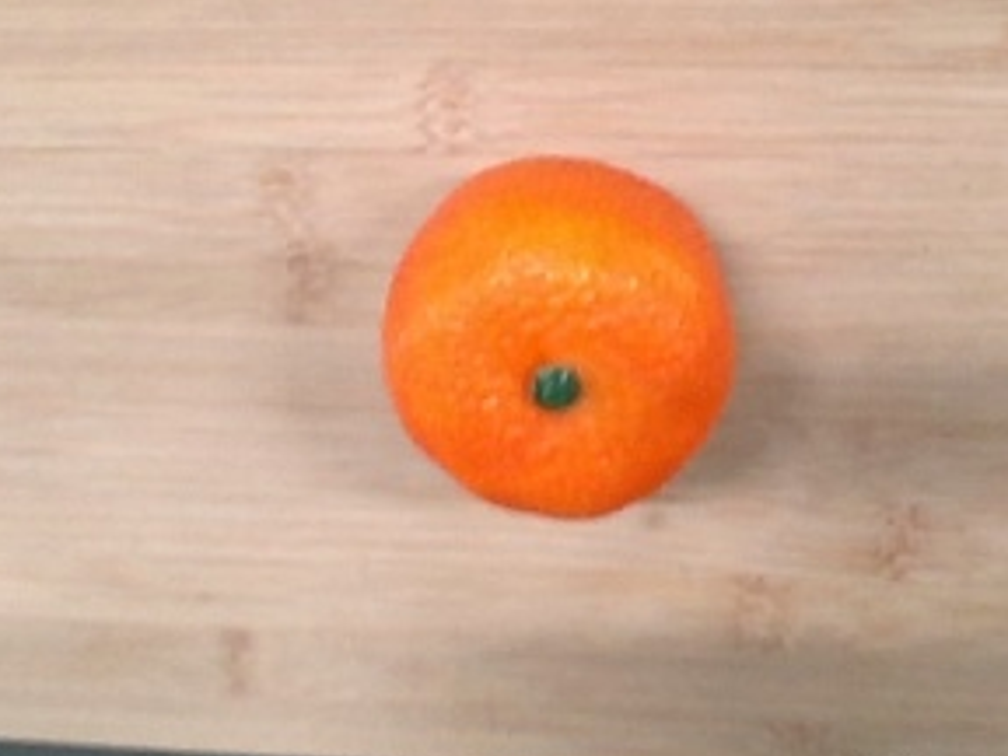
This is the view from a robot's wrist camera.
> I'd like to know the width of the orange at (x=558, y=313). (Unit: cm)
Approximately 6.3 centimeters.
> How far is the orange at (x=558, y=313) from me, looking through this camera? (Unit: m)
0.235 meters, roughly.
